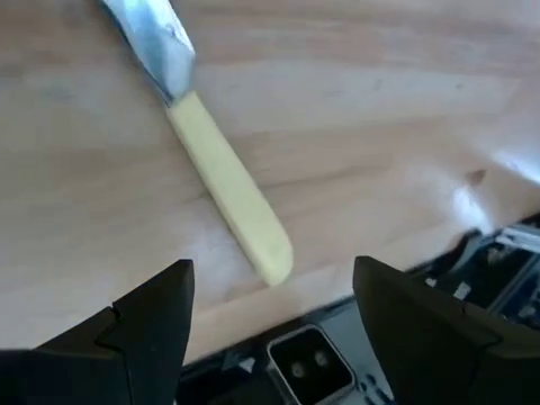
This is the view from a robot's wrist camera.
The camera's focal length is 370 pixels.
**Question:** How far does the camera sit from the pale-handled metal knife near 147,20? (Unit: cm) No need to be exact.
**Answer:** 9 cm

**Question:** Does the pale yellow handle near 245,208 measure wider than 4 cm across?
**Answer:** no

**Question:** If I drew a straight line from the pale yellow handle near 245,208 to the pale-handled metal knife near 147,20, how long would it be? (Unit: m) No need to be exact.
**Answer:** 0.07 m

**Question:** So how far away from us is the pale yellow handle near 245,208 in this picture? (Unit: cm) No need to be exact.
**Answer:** 14 cm

